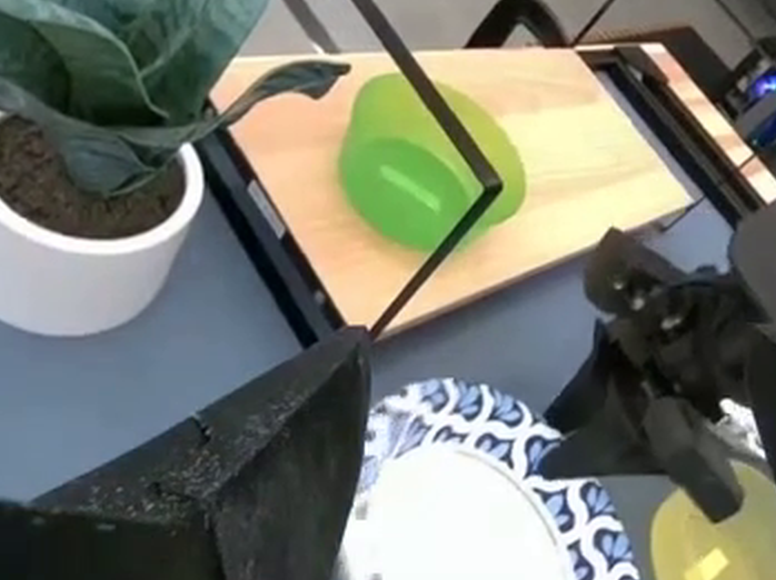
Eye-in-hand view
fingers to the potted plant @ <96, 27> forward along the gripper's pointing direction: 11 centimeters
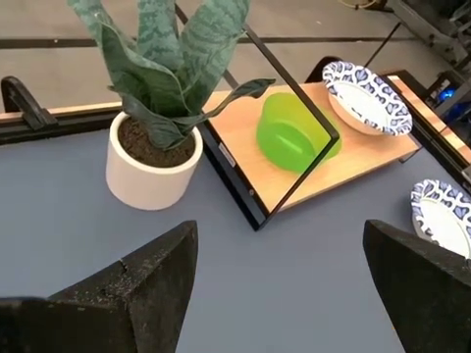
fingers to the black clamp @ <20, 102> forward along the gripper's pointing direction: 26 centimeters
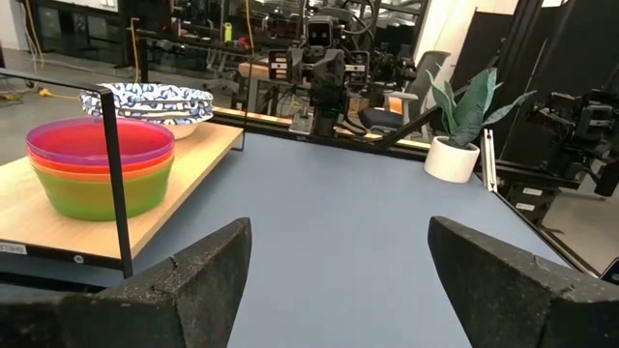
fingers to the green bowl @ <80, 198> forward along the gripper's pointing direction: 16 centimeters
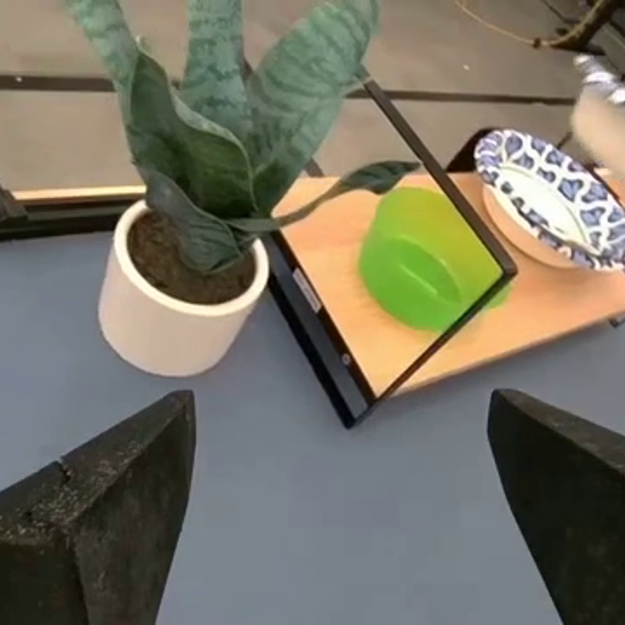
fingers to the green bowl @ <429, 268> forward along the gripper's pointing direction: 28 centimeters
